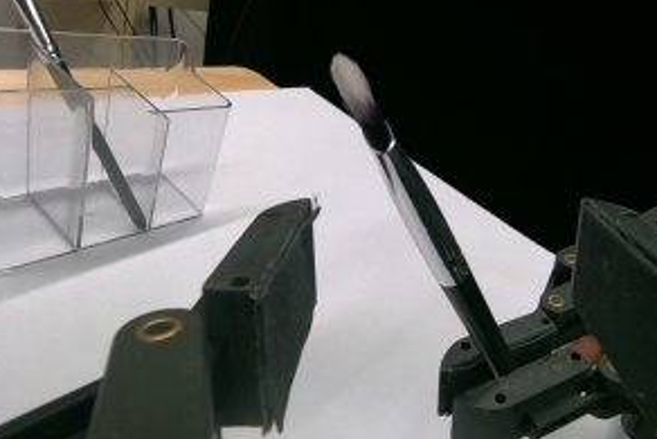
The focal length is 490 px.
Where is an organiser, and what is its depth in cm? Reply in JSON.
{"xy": [30, 203], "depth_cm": 23.2}
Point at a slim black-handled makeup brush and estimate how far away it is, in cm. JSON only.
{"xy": [448, 257], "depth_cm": 9.8}
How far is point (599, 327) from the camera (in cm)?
9.2
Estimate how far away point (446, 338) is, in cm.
32.7
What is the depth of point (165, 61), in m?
0.30
